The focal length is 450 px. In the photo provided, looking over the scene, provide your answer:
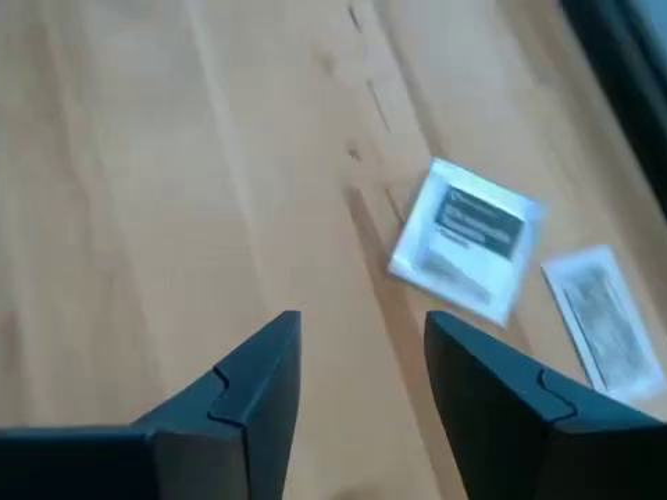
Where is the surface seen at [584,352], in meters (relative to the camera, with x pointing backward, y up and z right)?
(-0.185, -0.042, 0.103)

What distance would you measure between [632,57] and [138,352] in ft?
0.820

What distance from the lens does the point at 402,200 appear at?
19.3 centimetres

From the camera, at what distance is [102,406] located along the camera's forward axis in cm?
16.0

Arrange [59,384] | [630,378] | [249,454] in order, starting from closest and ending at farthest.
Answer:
1. [249,454]
2. [59,384]
3. [630,378]

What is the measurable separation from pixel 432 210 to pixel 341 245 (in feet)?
0.139

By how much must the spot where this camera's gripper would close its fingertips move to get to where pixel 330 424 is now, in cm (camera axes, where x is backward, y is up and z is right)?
(-5.9, -4.7, -0.9)

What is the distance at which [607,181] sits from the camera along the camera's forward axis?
0.206 metres

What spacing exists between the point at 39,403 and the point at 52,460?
15.4 centimetres

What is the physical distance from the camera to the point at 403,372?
175 millimetres

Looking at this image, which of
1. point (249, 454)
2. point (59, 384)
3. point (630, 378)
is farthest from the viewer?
point (630, 378)

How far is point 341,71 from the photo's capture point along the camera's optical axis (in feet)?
0.673

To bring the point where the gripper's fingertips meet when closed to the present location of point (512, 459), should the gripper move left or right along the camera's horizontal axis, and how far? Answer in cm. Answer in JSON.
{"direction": "right", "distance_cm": 1.9}

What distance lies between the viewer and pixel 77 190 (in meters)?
0.178

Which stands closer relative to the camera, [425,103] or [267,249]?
[267,249]

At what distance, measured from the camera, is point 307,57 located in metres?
0.205

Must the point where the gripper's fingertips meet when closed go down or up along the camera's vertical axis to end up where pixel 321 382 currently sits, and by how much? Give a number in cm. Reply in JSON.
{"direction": "down", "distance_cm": 3.2}

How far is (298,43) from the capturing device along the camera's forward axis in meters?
0.206

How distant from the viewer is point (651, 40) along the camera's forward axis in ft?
0.687

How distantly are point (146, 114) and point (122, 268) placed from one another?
0.067 metres

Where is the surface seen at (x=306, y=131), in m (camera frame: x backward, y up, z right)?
(-0.196, 0.052, -0.012)

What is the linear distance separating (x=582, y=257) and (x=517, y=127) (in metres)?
0.065

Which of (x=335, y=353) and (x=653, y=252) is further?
(x=653, y=252)

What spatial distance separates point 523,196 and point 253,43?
0.139 m

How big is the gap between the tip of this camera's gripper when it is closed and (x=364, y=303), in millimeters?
71

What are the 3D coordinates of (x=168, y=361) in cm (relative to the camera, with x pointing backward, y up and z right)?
(-16.6, -4.2, -6.2)
